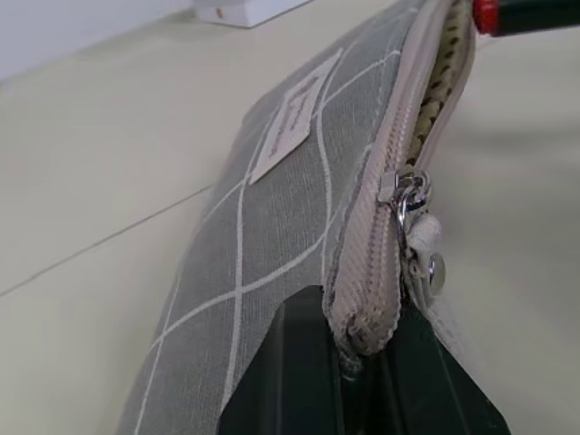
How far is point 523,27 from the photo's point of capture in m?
0.182

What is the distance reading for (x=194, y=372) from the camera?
5.23 inches

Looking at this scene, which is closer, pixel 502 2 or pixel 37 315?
pixel 502 2

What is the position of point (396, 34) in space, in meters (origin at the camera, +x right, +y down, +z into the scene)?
(0.031, -0.053, 0.158)

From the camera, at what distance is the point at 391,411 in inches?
2.47

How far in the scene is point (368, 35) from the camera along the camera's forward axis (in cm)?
17.8

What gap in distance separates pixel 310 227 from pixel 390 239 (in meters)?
0.054

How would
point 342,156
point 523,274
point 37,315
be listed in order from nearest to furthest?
1. point 342,156
2. point 523,274
3. point 37,315

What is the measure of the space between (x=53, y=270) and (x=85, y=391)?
87 millimetres

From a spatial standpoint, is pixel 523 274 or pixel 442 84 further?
pixel 523 274

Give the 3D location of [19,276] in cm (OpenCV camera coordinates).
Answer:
(-12.4, 2.7, 24.4)

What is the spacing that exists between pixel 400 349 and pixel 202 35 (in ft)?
1.637

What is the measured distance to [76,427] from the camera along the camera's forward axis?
0.157 meters

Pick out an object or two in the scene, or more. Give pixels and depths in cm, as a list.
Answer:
- zipper [410, 191]: 8.5 cm

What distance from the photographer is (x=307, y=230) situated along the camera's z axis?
131 millimetres

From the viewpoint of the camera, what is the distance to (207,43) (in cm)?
49.1

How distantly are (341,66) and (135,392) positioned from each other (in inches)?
4.61

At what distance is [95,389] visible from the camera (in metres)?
0.170
